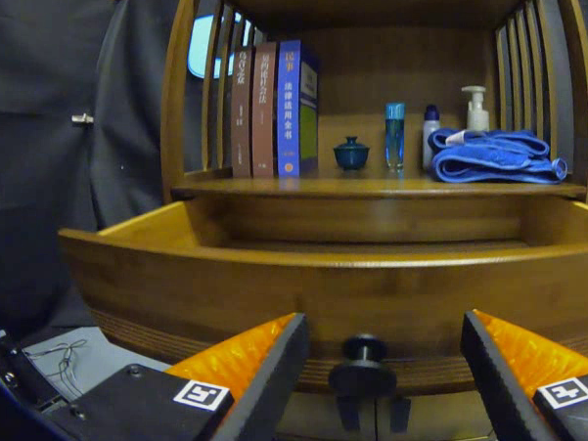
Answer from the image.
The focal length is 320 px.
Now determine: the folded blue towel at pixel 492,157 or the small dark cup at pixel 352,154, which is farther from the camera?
the small dark cup
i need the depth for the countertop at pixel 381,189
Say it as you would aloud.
thirty-three centimetres
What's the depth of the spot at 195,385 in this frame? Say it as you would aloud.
eight centimetres
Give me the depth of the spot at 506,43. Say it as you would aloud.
forty-five centimetres
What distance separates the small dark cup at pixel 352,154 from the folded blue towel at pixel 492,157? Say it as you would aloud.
twenty-eight centimetres
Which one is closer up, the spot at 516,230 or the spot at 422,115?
the spot at 516,230
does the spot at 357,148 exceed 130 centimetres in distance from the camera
no
